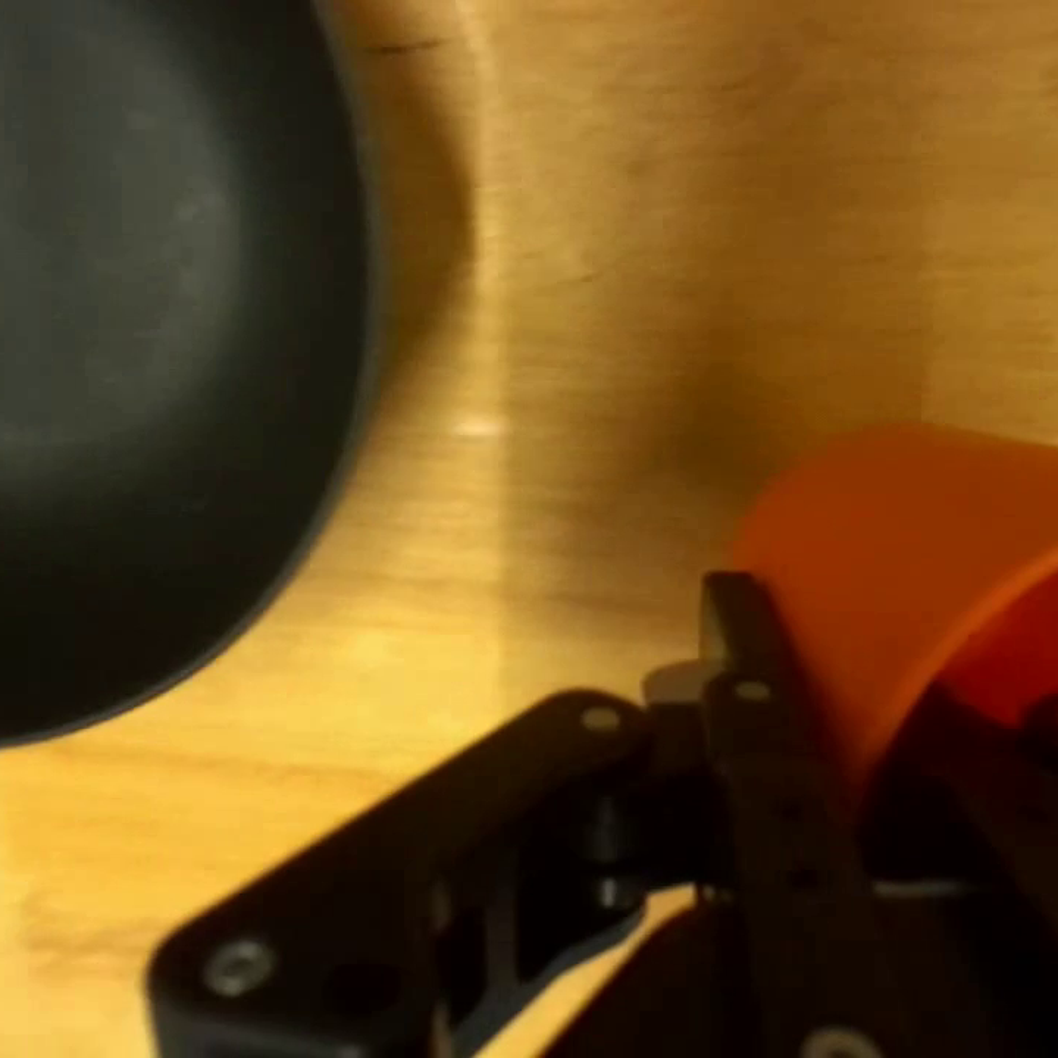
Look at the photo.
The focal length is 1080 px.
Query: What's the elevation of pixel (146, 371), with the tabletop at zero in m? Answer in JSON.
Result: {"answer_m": 0.000}
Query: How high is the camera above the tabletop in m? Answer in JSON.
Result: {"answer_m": 0.221}
